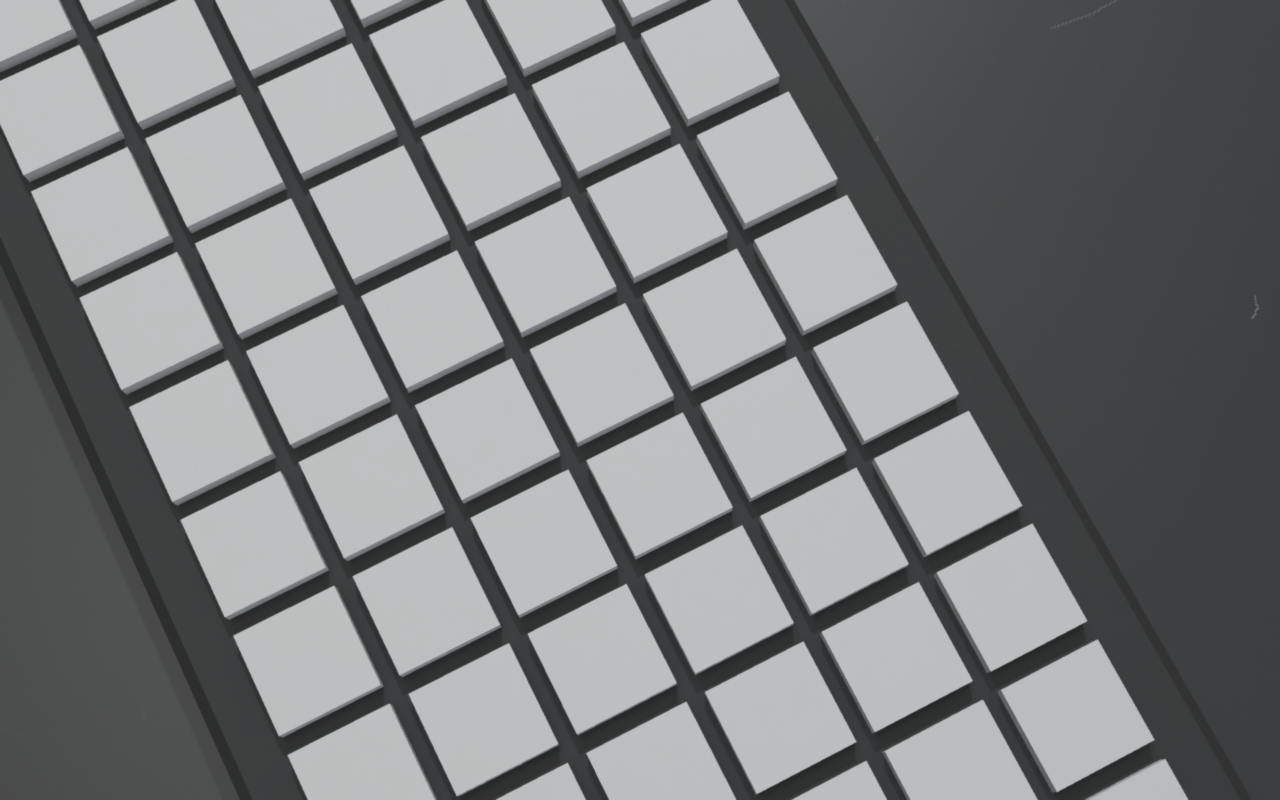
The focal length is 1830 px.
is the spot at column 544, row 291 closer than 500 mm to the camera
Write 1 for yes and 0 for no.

1

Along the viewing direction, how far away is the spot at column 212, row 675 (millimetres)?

266

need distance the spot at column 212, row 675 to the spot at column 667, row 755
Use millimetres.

67

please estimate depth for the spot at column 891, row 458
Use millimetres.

271

